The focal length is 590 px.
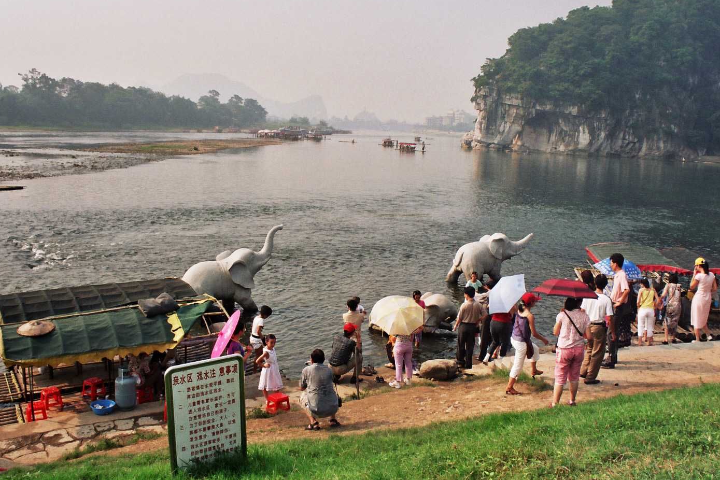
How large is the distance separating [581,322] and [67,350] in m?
9.28

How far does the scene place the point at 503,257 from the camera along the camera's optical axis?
23122 millimetres

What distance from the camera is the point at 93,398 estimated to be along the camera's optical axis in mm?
11859

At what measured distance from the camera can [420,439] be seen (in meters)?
8.89

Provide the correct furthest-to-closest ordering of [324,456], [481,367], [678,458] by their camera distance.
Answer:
[481,367] → [324,456] → [678,458]

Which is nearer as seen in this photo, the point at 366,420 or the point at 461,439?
the point at 461,439

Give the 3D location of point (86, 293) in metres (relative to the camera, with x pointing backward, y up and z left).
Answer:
(-13.76, -1.23, 6.28)

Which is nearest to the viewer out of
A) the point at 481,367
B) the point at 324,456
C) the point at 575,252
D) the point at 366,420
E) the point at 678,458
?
the point at 678,458

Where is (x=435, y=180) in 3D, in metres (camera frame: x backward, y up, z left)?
(-63.55, 6.41, -8.18)

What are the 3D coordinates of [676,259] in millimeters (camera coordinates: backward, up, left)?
(-20744, -690, -11245)

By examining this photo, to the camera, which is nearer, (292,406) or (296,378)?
(292,406)

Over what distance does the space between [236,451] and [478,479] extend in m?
3.33

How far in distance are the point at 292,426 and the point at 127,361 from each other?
463cm

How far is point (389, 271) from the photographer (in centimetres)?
2468

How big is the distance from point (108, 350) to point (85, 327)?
2.42 feet

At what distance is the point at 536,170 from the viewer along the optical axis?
78.6 meters

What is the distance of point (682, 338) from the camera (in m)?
15.1

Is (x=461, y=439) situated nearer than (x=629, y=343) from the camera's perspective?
Yes

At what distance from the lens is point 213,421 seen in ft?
26.1

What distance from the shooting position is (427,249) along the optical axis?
29095 millimetres

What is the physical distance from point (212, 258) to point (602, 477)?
2210 centimetres

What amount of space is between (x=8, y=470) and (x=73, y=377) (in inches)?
161

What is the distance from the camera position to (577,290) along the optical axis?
425 inches
